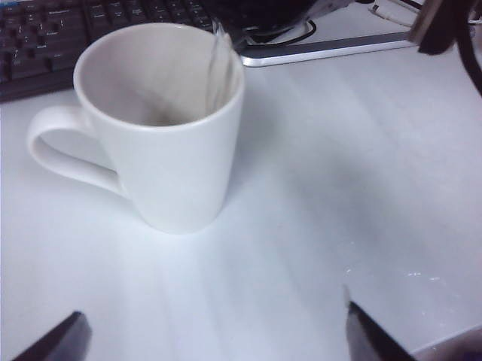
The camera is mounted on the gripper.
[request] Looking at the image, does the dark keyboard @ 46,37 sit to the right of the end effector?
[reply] No.
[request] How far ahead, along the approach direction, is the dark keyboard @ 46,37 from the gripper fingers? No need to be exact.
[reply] 0.29 metres.
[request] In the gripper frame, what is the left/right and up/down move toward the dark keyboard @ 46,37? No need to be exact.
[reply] 0.19 metres to the left, 0.04 metres up.
